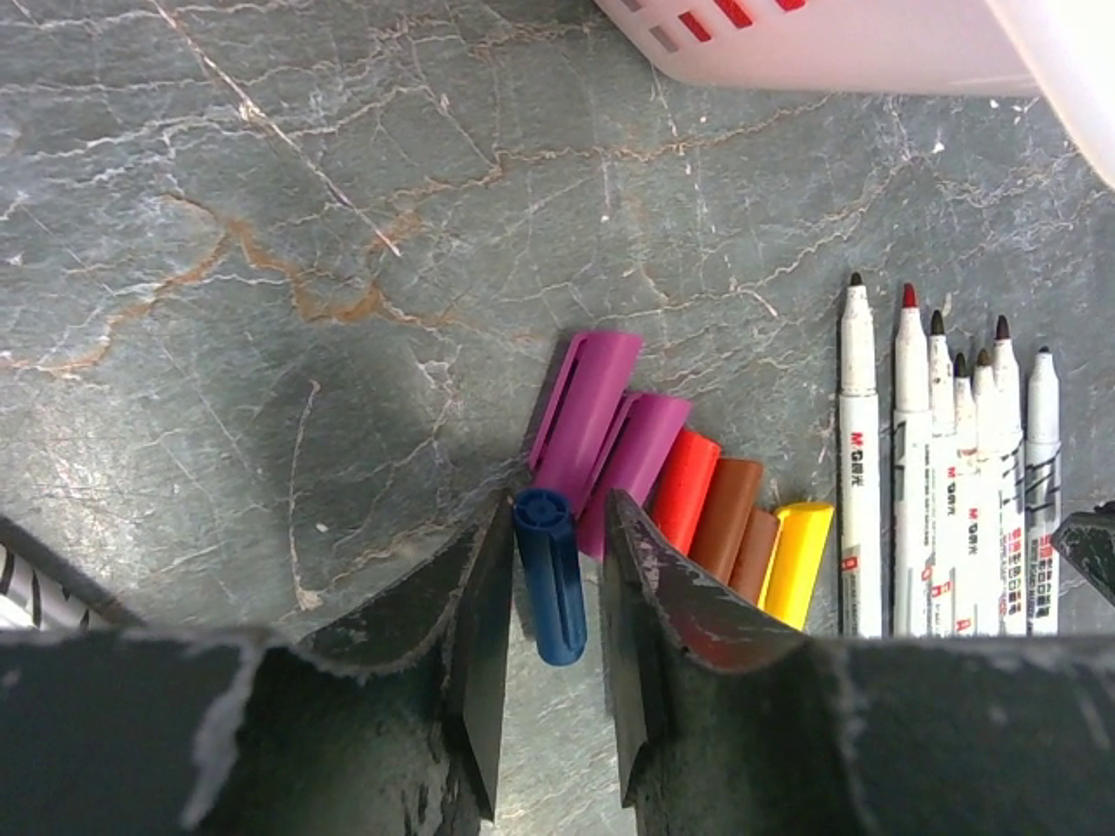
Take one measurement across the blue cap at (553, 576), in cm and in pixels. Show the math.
Real span ≈ 1.1 cm
Edges: (527, 581), (578, 572)
Span in the image = sqrt((578 - 527)^2 + (581 - 572)^2) = 52 px
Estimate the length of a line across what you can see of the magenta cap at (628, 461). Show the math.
Real span ≈ 3.9 cm
Edges: (584, 550), (661, 396)
Span in the image = sqrt((661 - 584)^2 + (550 - 396)^2) = 172 px
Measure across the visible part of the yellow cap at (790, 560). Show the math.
Real span ≈ 1.2 cm
Edges: (773, 556), (817, 567)
Span in the image = sqrt((817 - 773)^2 + (567 - 556)^2) = 45 px
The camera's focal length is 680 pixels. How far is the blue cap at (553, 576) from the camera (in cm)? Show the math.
Distance = focal length * real span / span in the image = 680 * 1.1 / 52 = 14.4 cm
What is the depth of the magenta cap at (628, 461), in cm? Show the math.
Distance = focal length * real span / span in the image = 680 * 3.9 / 172 = 15.4 cm
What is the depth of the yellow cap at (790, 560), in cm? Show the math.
Distance = focal length * real span / span in the image = 680 * 1.2 / 45 = 18.1 cm
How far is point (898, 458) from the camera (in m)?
0.195
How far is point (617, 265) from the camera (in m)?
0.155
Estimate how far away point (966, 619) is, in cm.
21.0
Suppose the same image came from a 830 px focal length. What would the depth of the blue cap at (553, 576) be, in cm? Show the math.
Distance = focal length * real span / span in the image = 830 * 1.1 / 52 = 17.6 cm
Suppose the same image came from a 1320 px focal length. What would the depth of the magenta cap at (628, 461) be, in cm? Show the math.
Distance = focal length * real span / span in the image = 1320 * 3.9 / 172 = 29.9 cm
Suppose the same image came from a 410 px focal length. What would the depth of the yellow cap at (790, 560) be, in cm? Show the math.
Distance = focal length * real span / span in the image = 410 * 1.2 / 45 = 10.9 cm
